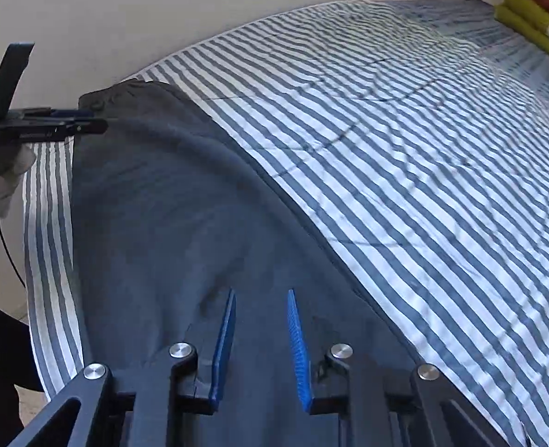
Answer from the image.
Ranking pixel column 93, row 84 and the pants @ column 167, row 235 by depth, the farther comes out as pixel column 93, row 84.
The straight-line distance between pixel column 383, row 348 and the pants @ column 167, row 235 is 20.4 centimeters.
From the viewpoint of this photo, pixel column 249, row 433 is 15.9 centimeters away.
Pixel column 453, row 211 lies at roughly 24.9 centimeters from the camera.
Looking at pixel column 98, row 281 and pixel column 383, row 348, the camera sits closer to pixel column 383, row 348.
